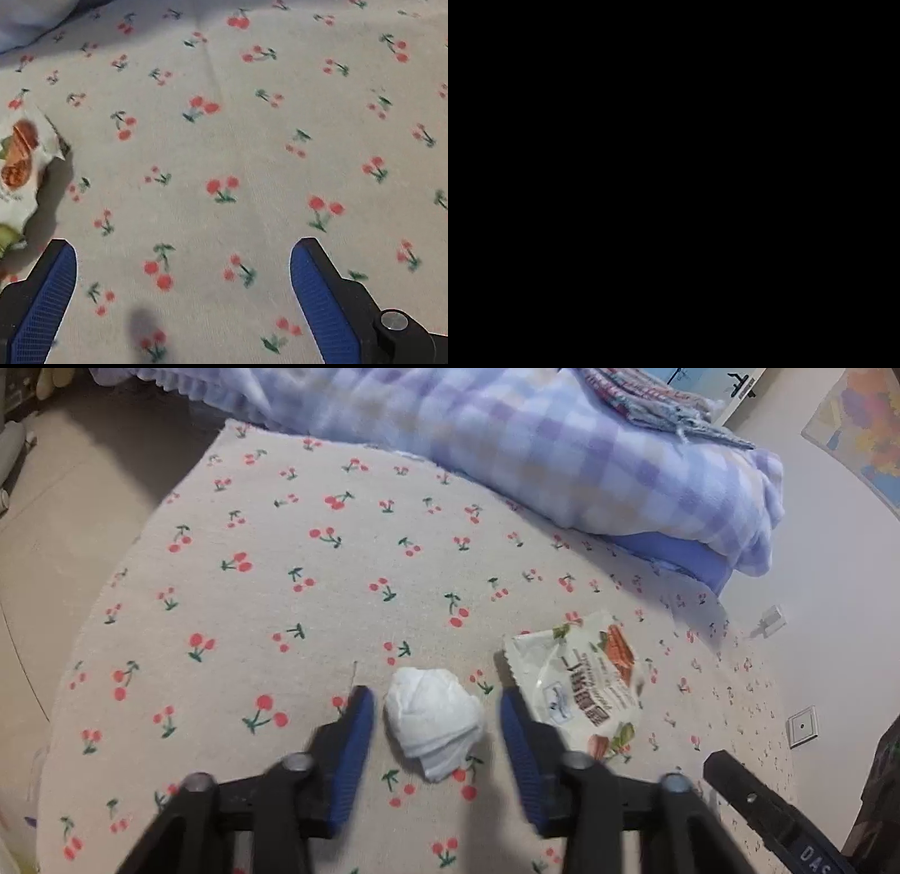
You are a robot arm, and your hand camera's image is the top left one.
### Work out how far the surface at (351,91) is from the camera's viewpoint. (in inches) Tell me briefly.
The distance between the lens and the surface at (351,91) is 7 in.

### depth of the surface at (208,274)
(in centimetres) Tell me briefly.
Along the camera's viewing axis, the surface at (208,274) is 15 cm out.

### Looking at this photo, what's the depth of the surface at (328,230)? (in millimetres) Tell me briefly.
The camera is separated from the surface at (328,230) by 147 mm.

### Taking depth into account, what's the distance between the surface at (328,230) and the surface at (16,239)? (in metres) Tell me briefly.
The distance of the surface at (328,230) from the surface at (16,239) is about 0.14 m.

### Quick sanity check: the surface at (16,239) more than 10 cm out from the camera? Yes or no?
Yes

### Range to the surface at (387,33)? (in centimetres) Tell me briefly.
The surface at (387,33) is at a depth of 19 cm.

